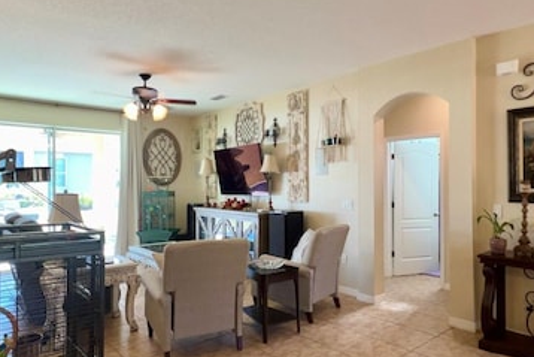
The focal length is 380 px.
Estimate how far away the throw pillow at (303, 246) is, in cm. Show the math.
Edges: (309, 228), (298, 265)
Real size ≈ 39.7 cm
Size in the image = √((309 − 298)² + (265 − 228)²) = 39 px
Distance from the camera = focal length × real size ÷ size in the image = 380 × 39.7 ÷ 39 = 386.8 cm
